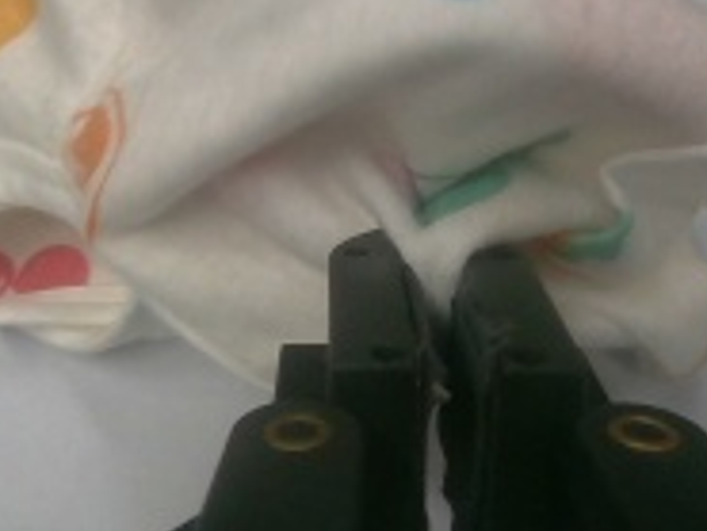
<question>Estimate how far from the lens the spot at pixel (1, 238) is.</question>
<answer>~14 cm</answer>
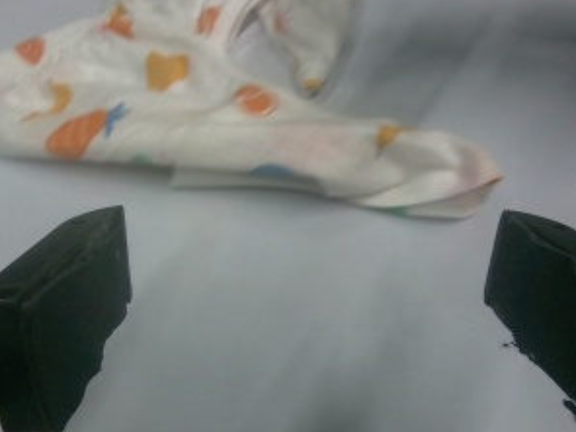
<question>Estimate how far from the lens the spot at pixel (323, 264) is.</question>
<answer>~17 cm</answer>
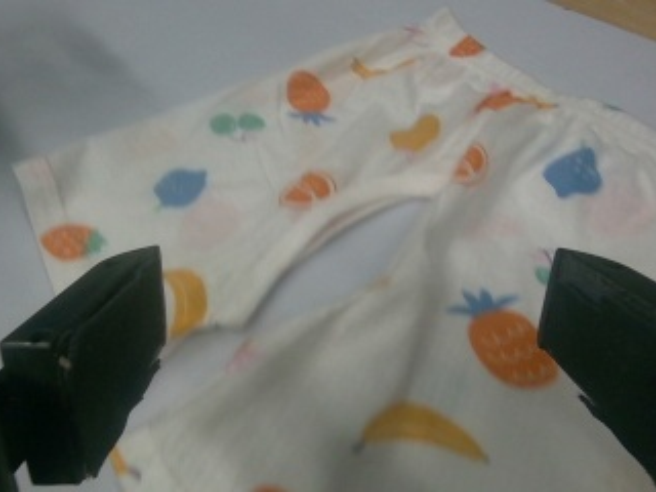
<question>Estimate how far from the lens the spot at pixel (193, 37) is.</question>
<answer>~32 cm</answer>
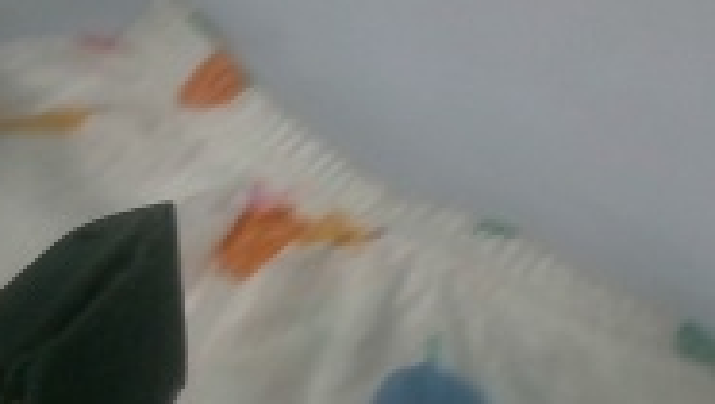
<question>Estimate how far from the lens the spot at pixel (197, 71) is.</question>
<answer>~23 cm</answer>
